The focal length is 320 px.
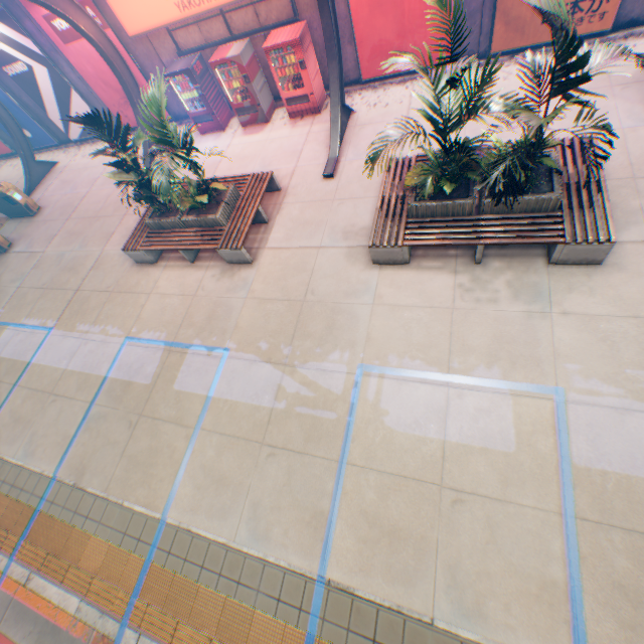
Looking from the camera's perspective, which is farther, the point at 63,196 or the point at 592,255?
the point at 63,196

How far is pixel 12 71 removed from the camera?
12.6 meters

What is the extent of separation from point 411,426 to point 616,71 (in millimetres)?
9547

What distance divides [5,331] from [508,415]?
44.1 ft

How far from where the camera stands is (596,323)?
5094 mm

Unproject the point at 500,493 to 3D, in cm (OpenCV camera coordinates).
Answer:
(246, 236, 443)

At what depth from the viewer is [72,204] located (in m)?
12.6

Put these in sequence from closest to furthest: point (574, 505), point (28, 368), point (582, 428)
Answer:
point (574, 505) → point (582, 428) → point (28, 368)

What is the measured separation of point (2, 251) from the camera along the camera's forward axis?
1215 centimetres

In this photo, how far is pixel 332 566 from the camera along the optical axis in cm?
461

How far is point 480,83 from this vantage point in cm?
445

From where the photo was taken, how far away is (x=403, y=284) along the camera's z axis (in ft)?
21.2

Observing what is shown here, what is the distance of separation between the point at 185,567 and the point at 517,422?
5.68 metres

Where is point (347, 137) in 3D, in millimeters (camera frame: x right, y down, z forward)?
(747, -5376, 9375)

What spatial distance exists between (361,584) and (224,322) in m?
5.42

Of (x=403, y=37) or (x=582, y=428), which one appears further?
(x=403, y=37)

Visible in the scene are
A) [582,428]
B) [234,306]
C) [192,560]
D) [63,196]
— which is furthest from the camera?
[63,196]

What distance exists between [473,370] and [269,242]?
5612 mm

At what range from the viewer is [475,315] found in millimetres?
5730

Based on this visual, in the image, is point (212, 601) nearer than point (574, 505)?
No

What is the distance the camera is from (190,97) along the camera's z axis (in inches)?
433

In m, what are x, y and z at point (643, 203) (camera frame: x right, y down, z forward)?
(5.79, -2.13, 5.80)

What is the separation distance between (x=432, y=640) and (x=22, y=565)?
7.31 m
